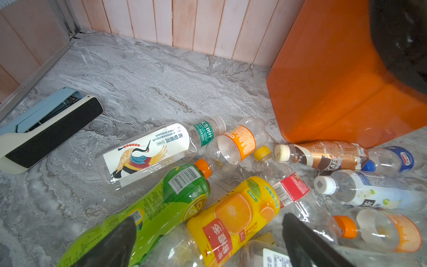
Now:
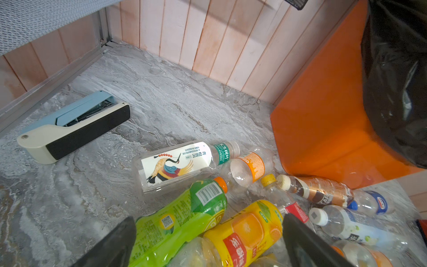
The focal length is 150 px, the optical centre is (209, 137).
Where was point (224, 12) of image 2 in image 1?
out of view
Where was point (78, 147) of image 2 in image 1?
[49, 151]
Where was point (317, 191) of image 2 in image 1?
[323, 157]
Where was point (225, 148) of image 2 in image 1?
[206, 126]
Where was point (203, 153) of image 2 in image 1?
[180, 135]
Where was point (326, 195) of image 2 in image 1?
[334, 159]
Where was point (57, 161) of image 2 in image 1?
[28, 169]
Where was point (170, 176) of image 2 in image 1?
[139, 168]
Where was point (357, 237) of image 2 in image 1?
[373, 202]
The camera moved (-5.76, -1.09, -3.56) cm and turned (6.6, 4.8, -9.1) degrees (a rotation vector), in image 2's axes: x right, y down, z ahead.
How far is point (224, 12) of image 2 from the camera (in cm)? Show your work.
In image 1: out of view, so can't triangulate
Depth ≈ 42.5 cm
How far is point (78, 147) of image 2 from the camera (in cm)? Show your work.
In image 1: (49, 151)
Lens distortion: small
With the camera's turn undone = (49, 151) rotated by (-6.6, -4.8, 9.1) degrees = (16, 141)
Parallax in x = 16 - 78 = -62 px
Pixels from centre = 16 - 209 = -193 px
Depth = (focal length · move right - pixels from centre · move ahead) / parallax = (150 · (-5.76) - (-193) · (-3.56)) / (-62) = (-864 - 687.08) / (-62) = -1551.08 / (-62) = 25.0 cm
